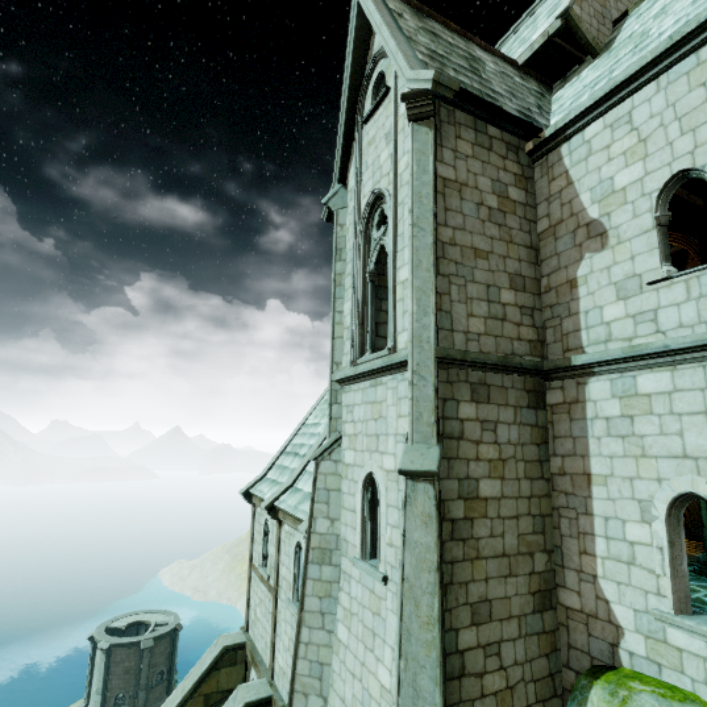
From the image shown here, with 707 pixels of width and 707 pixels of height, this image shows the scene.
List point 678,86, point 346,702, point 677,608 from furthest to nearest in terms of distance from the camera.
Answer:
point 346,702, point 678,86, point 677,608

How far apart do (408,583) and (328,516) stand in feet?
13.3

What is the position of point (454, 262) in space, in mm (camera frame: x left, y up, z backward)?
(-2025, 1790, -8302)

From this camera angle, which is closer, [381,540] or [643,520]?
[643,520]

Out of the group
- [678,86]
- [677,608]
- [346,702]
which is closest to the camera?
[677,608]

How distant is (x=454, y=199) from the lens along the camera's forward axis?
862 centimetres

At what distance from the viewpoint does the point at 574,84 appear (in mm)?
12410

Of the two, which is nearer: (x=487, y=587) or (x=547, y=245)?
(x=487, y=587)

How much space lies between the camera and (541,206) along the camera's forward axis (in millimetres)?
9558

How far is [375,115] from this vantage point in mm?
10902

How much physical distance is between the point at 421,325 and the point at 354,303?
128 inches

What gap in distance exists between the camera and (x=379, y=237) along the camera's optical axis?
33.4 feet

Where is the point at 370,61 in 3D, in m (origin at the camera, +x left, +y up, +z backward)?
(-0.48, 7.63, -11.26)

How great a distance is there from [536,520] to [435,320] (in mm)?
4496

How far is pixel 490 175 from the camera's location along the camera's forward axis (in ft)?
30.3

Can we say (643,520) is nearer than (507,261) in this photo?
Yes

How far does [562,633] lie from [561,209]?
8.64m

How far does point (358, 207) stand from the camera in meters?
11.1

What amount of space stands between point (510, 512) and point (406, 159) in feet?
24.7

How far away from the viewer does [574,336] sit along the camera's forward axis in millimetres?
8377

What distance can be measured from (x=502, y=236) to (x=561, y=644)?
326 inches

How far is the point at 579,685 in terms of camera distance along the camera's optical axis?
267 inches

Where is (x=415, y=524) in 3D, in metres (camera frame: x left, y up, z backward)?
(-1.03, -2.80, -6.77)
